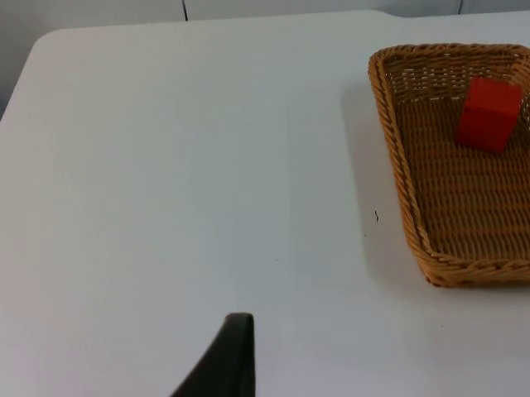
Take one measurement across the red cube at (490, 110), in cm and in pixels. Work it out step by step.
Real size ~ 7.1 cm
Edges: (480, 149), (499, 81)
Apparent size = sqrt((499 - 480)**2 + (149 - 81)**2) = 71 px
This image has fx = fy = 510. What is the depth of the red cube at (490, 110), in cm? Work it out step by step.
Depth = focal length * real size / apparent size = 510 * 7.1 / 71 = 51.0 cm
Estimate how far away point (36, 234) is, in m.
0.52
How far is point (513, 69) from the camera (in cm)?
57.4
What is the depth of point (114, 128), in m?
0.61
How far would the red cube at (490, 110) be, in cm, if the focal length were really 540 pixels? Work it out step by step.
Depth = focal length * real size / apparent size = 540 * 7.1 / 71 = 54.0 cm
